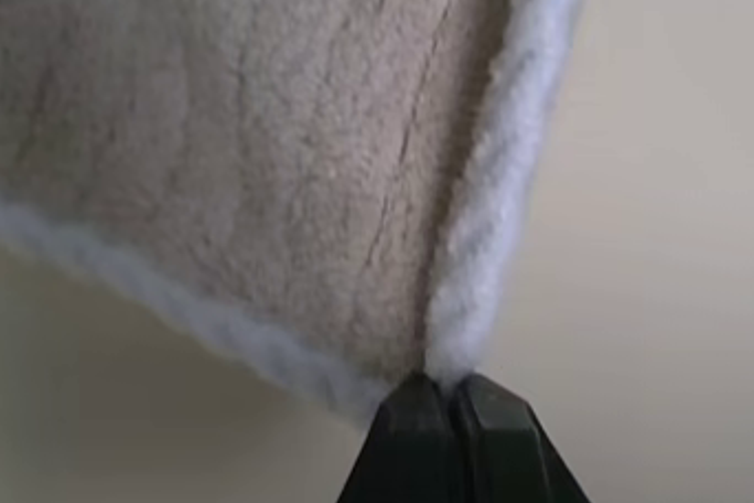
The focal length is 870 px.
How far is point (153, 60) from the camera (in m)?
0.14
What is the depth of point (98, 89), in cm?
14.4
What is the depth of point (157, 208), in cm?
14.8
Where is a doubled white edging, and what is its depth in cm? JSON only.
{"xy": [490, 197], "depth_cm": 14.6}
